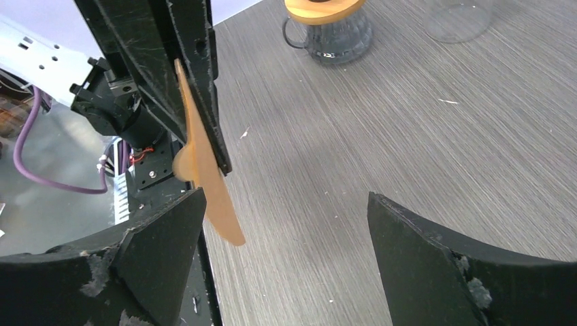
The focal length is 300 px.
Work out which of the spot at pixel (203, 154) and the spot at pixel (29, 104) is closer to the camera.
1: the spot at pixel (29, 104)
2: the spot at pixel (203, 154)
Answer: 2
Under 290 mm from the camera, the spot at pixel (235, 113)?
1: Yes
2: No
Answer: 2
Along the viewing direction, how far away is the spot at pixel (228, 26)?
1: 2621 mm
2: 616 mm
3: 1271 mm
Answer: 2
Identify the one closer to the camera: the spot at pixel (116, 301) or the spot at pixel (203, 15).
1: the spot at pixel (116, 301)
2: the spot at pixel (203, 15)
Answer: 1
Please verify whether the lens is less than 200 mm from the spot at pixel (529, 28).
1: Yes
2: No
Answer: 2
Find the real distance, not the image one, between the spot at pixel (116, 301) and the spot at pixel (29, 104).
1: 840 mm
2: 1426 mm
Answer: 1
